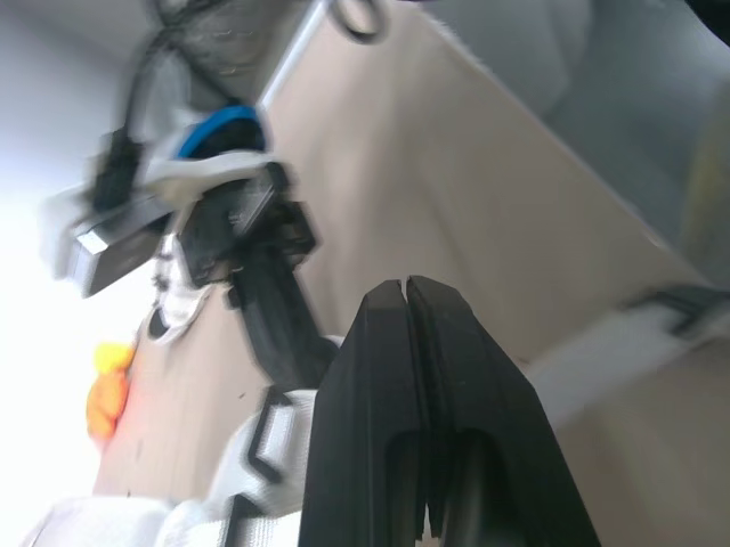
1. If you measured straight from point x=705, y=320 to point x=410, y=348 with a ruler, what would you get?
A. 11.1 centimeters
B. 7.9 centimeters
B
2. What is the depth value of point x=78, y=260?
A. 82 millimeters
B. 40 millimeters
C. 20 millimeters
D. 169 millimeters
D
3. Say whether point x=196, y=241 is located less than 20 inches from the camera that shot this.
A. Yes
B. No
A
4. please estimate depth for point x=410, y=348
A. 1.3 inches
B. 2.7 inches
B
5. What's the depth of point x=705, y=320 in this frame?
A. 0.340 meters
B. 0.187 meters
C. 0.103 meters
C
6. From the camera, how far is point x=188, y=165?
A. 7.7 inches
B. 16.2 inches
A
